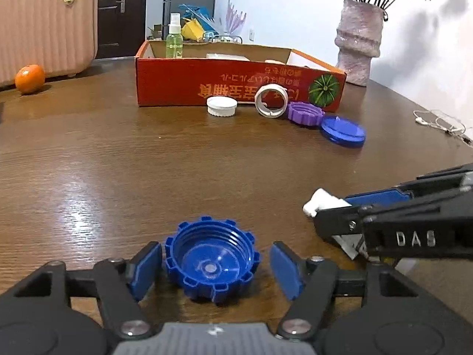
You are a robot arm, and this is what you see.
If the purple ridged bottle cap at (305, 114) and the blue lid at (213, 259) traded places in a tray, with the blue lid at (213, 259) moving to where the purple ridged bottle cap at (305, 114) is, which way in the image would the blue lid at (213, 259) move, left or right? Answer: right
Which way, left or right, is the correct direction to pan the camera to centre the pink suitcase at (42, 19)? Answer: left
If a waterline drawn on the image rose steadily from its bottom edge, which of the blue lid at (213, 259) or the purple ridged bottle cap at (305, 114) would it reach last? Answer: the purple ridged bottle cap
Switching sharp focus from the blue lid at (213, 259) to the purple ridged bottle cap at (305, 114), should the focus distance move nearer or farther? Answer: farther
